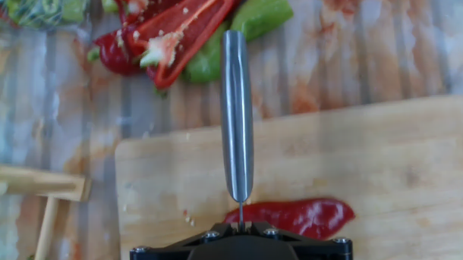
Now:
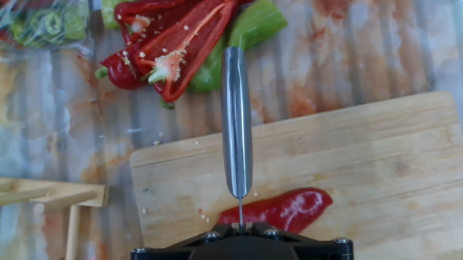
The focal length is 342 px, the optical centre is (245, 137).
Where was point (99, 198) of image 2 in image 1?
[79, 190]
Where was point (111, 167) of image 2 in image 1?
[95, 158]
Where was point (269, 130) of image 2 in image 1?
[268, 128]
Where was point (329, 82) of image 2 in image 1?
[335, 80]
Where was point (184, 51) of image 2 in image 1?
[182, 34]
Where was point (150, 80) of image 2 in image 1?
[142, 62]
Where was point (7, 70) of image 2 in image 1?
[2, 51]
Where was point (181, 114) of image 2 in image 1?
[175, 104]
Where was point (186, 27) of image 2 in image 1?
[185, 10]
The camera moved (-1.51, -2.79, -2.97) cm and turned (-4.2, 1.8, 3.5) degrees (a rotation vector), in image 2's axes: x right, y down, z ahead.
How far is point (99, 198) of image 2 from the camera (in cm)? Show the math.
In image 1: (79, 190)
Lens distortion: small
With the camera's turn undone = (79, 190) rotated by (4.2, -1.8, -3.5) degrees = (70, 176)
Shift in x = 70 − 99 = -29 px
Pixels from centre = 70 − 245 = -175 px
Depth = (focal length × move right − pixels from centre × move ahead) ÷ shift = (342 × (-1.51) − (-175) × (-2.97)) ÷ (-29) = (-516.42 − 519.75) ÷ (-29) = -1036.17 ÷ (-29) = 35.7 cm
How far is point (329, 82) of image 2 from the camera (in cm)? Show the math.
In image 1: (335, 80)
Lens distortion: small
With the camera's turn undone = (335, 80) rotated by (4.2, -1.8, -3.5) degrees = (320, 49)
Shift in y = 49 − 82 = -33 px
Pixels from centre = 49 − 137 = -88 px
Depth = (focal length × move down − pixels from centre × move ahead) ÷ shift = (342 × (-2.79) − (-88) × (-2.97)) ÷ (-33) = (-954.18 − 261.36) ÷ (-33) = -1215.54 ÷ (-33) = 36.8 cm
